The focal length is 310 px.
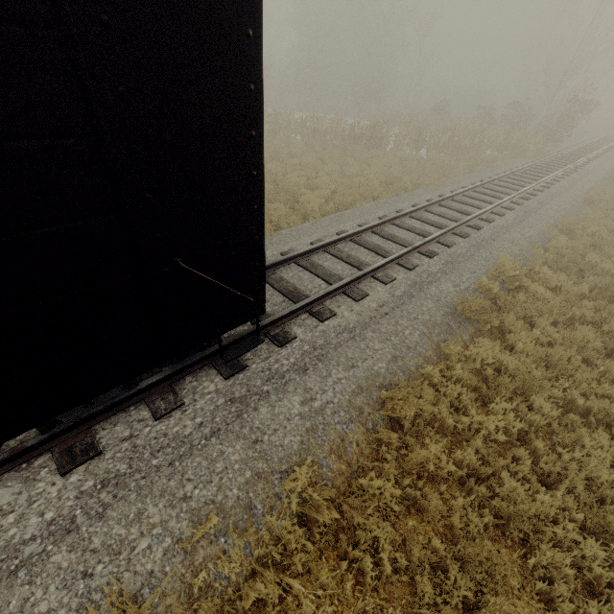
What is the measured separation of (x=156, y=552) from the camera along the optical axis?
3.10 meters

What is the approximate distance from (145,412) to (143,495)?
1014 millimetres

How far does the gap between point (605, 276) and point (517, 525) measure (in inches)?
349

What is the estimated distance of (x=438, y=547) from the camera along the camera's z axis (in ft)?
11.6

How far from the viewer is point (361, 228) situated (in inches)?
345

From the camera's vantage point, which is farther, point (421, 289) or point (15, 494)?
point (421, 289)

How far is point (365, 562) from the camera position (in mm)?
3553

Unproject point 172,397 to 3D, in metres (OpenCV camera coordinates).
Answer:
(-1.86, 1.25, 4.23)

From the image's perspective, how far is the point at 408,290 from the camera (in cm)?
700

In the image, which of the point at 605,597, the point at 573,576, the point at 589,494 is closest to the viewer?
the point at 605,597

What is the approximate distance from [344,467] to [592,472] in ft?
11.0

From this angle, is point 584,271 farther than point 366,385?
Yes

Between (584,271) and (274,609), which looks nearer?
(274,609)

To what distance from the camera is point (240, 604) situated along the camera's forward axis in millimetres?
3168

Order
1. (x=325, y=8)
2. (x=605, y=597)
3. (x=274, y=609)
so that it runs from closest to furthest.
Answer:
1. (x=274, y=609)
2. (x=605, y=597)
3. (x=325, y=8)

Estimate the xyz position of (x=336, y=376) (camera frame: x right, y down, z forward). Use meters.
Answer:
(0.48, 1.13, 5.00)

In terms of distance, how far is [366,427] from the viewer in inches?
180

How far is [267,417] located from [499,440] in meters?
3.37

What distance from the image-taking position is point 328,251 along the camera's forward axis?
26.0ft

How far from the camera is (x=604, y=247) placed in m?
10.5

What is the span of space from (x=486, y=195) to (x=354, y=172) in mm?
5970
